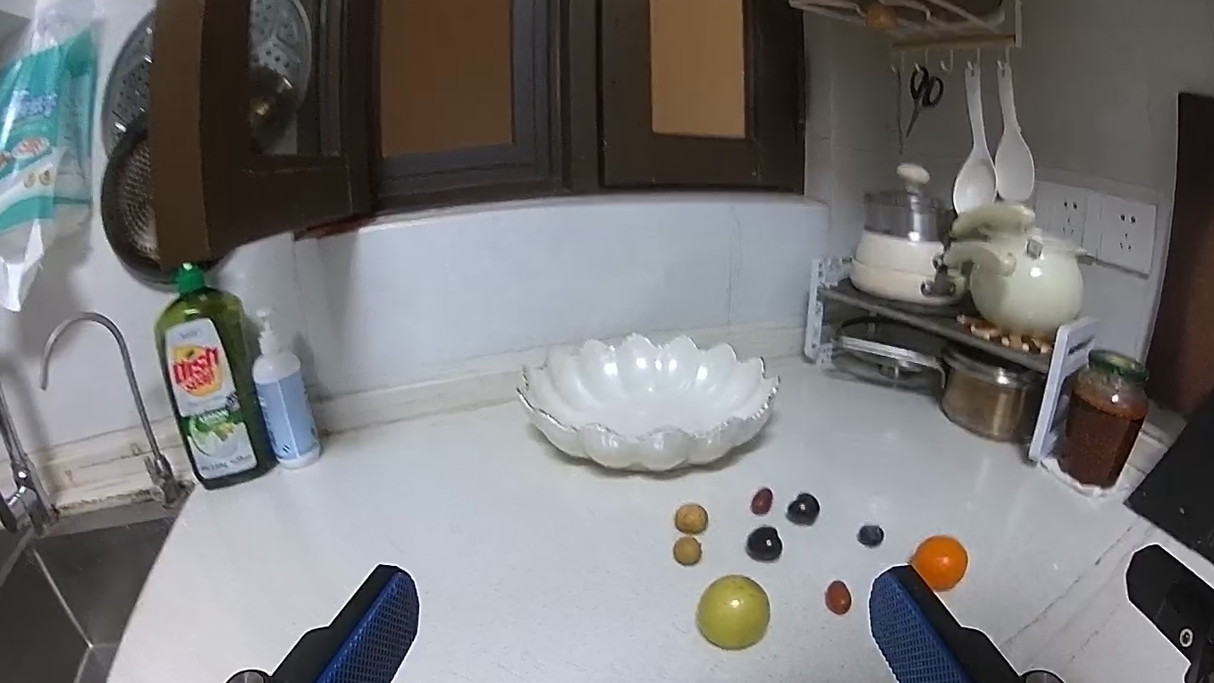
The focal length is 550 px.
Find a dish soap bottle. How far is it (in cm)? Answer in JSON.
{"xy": [208, 378], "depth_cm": 45.3}
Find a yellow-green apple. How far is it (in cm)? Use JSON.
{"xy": [733, 612], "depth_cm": 32.7}
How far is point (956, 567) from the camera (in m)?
0.357
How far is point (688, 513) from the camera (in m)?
0.450
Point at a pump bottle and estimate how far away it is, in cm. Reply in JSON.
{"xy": [284, 392], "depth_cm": 50.8}
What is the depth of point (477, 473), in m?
0.547
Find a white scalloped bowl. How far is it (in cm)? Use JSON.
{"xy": [651, 400], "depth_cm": 68.1}
